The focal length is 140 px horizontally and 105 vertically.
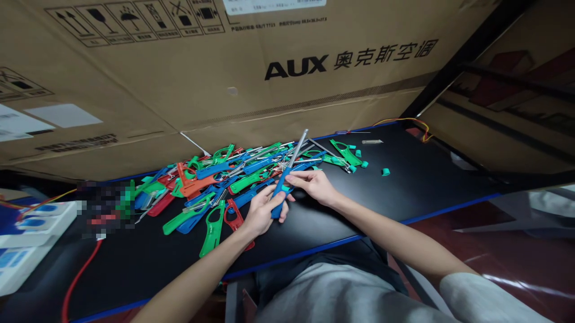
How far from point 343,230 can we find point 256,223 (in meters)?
0.200

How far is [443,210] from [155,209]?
2.350ft

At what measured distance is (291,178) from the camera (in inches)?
11.72

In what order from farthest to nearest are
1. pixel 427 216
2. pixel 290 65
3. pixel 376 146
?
pixel 376 146 > pixel 427 216 > pixel 290 65

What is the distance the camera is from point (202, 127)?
358mm

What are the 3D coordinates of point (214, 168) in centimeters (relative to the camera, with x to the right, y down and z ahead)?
(-20.5, 2.0, 38.2)

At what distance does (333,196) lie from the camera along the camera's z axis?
0.279 metres

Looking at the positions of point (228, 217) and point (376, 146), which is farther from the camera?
point (376, 146)

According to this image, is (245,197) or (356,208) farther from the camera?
(245,197)

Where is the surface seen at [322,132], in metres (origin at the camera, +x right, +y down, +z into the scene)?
(0.110, -0.146, 0.511)

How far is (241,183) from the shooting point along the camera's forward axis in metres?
0.395

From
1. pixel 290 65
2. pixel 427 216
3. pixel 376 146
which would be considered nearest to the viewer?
pixel 290 65

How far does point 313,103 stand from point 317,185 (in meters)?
0.282

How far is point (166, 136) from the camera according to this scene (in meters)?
0.359

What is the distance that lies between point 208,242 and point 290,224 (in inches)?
7.39

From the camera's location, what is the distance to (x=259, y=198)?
1.000 feet

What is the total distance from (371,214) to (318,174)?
138 millimetres

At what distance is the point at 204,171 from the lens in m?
0.373

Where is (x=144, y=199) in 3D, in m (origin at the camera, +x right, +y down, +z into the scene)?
(-0.399, 0.130, 0.388)

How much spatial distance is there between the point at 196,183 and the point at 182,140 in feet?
0.511

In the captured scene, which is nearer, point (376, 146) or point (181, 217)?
point (181, 217)

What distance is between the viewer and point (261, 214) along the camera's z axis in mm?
269

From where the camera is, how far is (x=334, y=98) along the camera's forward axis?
1.254 ft
